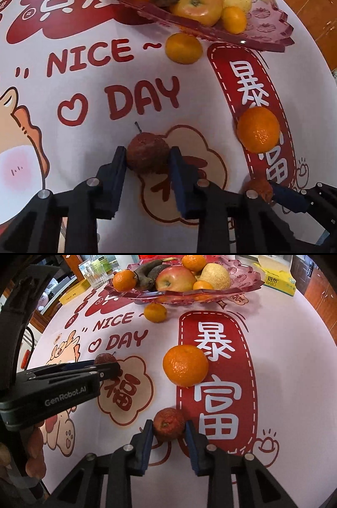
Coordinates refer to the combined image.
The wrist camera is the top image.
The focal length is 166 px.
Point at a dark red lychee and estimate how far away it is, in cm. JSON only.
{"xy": [147, 156], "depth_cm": 10.6}
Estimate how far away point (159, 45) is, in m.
0.168
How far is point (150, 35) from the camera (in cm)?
17.2
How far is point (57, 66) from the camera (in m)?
0.147
